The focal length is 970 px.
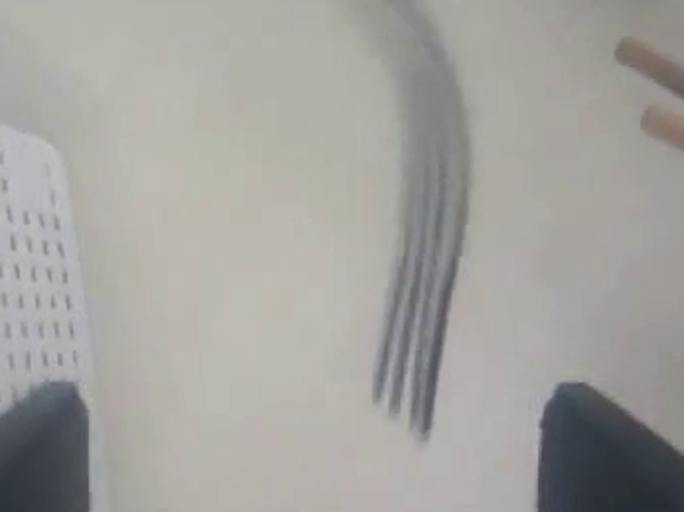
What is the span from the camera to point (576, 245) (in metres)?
0.27

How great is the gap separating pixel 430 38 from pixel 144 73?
4.13 inches

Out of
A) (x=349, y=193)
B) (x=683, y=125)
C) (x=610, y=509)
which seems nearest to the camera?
(x=610, y=509)

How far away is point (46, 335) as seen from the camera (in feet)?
1.04

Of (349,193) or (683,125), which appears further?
(349,193)

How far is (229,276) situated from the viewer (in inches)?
12.45

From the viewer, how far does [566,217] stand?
0.27 m

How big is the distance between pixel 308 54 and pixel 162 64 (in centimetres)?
5.6

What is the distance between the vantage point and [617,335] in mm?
266

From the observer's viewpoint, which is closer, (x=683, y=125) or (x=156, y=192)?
(x=683, y=125)

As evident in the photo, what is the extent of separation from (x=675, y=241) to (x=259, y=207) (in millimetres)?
127

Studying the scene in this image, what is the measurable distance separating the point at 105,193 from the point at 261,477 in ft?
0.37

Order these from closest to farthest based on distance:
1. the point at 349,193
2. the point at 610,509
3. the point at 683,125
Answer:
the point at 610,509, the point at 683,125, the point at 349,193

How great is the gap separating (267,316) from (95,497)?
87 millimetres

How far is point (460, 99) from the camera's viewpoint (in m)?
0.29

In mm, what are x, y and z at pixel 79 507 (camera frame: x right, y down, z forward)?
(-31, 30, 116)

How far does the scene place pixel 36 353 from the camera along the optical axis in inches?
12.26

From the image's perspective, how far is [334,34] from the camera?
306 mm

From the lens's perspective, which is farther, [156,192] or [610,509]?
[156,192]

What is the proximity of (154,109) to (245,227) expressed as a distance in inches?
2.21

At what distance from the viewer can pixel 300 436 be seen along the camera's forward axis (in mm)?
303

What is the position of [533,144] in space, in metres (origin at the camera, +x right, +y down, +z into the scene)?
(0.055, -0.032, 0.278)

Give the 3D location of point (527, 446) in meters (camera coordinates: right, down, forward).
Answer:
(0.051, 0.053, 0.274)
